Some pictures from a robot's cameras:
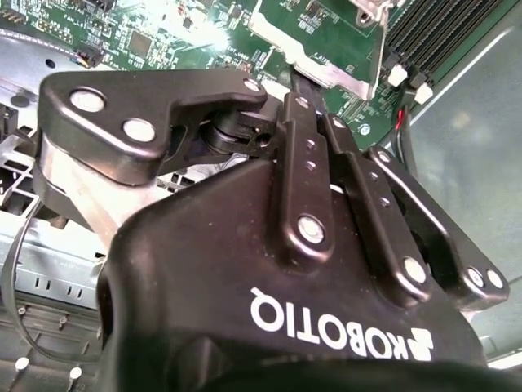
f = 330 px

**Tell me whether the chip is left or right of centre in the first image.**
left

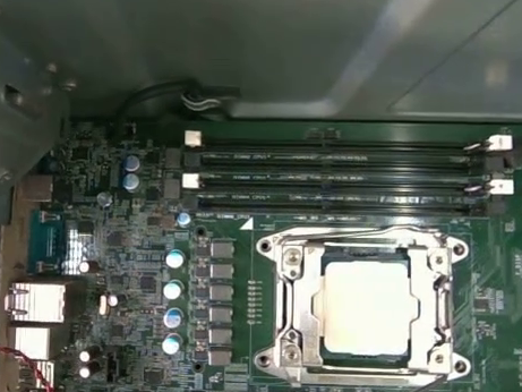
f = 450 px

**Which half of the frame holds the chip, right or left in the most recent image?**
right

